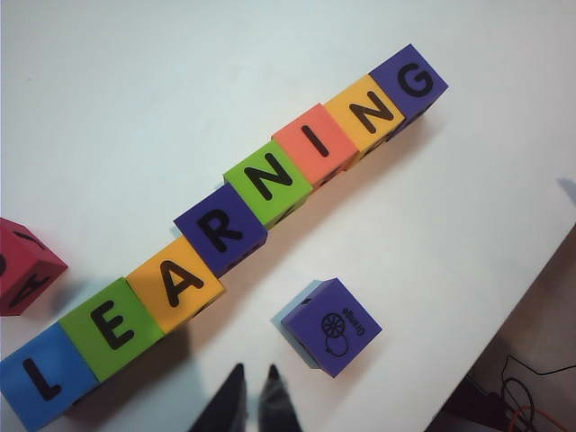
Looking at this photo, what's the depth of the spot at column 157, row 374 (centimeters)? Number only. 32
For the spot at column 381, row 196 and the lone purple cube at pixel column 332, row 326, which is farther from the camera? spot at column 381, row 196
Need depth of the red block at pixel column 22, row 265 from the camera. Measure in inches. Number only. 11
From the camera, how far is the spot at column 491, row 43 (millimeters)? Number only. 425
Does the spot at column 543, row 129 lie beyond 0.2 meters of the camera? yes
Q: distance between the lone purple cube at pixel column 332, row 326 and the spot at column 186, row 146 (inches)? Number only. 8
